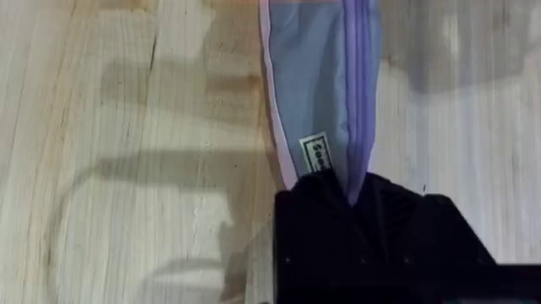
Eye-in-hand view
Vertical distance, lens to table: 25 cm.
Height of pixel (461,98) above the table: 0 cm.
